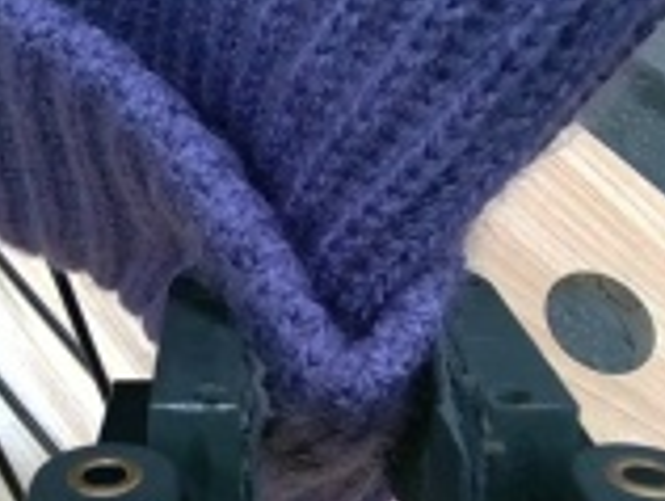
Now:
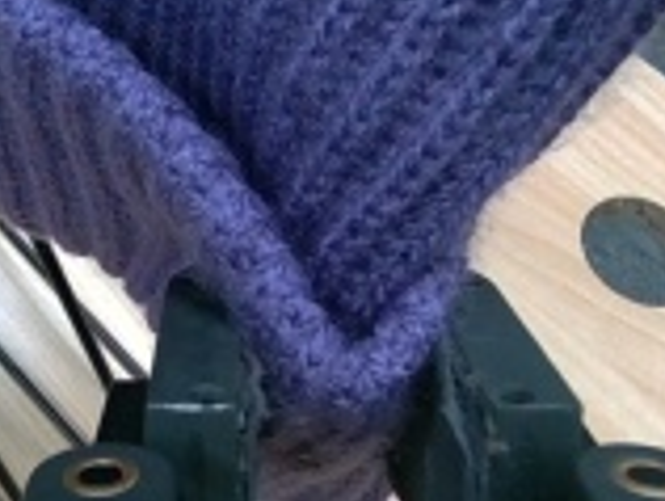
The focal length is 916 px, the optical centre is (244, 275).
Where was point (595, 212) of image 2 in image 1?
[558, 285]
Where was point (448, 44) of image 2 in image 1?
on the gripper
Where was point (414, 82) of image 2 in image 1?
on the gripper
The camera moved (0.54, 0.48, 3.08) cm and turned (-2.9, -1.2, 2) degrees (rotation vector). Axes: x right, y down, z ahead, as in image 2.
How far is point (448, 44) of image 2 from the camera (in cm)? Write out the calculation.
In image 1: it moves with the camera, so can't triangulate
Depth by eye ≈ 6.6 cm
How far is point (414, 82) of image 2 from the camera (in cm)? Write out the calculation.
In image 1: it moves with the camera, so can't triangulate
Depth by eye ≈ 6.8 cm
